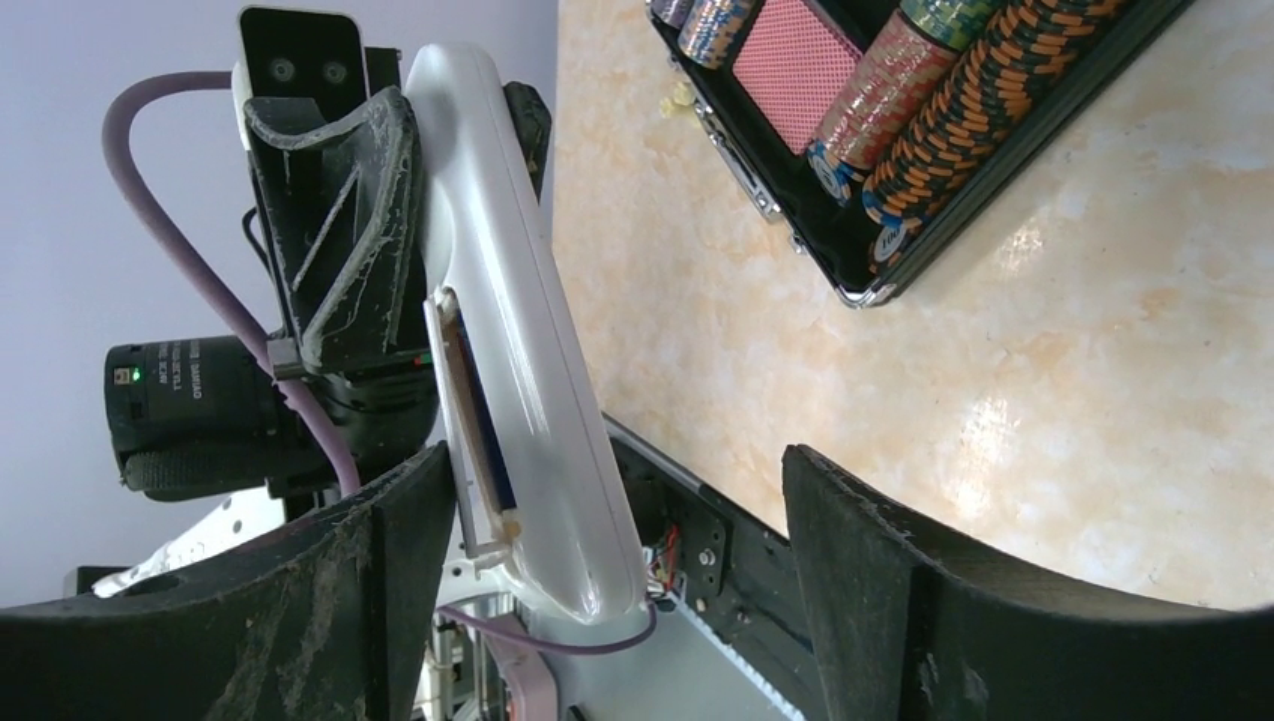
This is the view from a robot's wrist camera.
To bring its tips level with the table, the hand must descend 24.8 centimeters.
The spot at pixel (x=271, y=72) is 30.1 centimeters above the table.
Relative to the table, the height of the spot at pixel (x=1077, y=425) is 0.0 centimeters.
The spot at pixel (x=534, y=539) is 27.2 centimeters above the table.
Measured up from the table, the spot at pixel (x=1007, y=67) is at 4.2 centimeters.
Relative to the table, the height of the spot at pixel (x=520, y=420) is 27.3 centimeters.
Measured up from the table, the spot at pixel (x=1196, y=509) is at 0.0 centimeters.
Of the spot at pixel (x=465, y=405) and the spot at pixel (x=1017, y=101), the spot at pixel (x=465, y=405) is higher.
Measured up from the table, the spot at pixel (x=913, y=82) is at 3.9 centimeters.
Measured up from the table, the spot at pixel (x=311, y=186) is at 29.7 centimeters.
